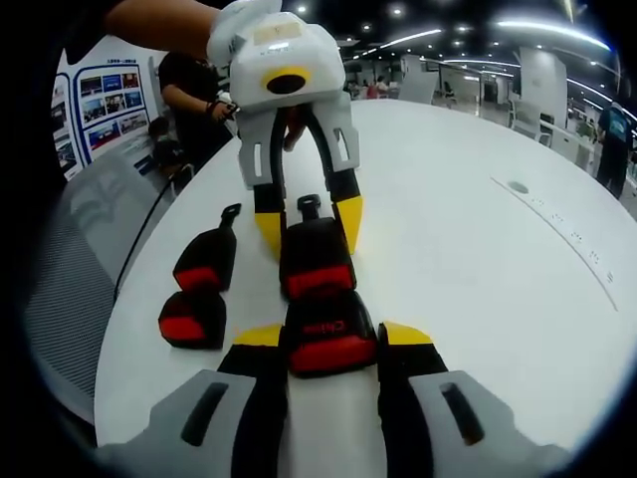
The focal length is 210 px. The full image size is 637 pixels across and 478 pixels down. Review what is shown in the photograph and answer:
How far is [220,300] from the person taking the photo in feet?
0.48

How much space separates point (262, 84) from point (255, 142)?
0.06 meters

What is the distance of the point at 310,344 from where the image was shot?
0.319ft

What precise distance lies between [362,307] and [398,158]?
0.992ft

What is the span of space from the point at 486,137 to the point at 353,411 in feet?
2.29

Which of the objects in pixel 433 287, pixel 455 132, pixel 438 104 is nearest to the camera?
pixel 433 287

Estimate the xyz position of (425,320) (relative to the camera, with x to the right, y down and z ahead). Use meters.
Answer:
(0.067, 0.057, 0.121)

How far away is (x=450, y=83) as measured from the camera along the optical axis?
337.5 cm

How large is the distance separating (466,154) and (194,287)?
48.2cm

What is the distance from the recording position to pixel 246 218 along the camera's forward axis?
0.850 feet

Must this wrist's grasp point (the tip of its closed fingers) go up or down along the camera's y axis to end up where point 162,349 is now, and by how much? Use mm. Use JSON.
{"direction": "down", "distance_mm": 38}

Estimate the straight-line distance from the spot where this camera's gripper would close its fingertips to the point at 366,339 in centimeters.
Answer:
3.5

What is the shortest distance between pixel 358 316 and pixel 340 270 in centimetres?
3.2

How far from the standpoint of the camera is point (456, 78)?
3.22 m

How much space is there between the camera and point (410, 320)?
0.408ft

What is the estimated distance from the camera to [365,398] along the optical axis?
0.296 ft

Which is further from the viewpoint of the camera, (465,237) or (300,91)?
(465,237)

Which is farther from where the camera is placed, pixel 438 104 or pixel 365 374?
pixel 438 104

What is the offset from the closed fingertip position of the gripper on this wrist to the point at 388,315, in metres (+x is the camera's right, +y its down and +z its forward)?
(0.039, -0.008, 0.005)

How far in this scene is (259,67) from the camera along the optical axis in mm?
80

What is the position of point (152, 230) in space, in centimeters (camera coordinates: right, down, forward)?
(-32.3, -0.9, 29.7)

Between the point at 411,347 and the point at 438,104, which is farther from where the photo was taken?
the point at 438,104

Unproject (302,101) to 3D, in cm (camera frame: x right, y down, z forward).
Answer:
(-1.5, -8.9, 11.8)

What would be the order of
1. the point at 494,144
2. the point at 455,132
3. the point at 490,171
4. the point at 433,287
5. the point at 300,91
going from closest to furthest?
the point at 300,91 → the point at 433,287 → the point at 490,171 → the point at 494,144 → the point at 455,132

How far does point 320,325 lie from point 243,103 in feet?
0.45

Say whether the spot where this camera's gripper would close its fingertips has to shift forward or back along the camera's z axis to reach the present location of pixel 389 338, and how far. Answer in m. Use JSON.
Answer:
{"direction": "back", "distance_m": 0.038}

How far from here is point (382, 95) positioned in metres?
3.68
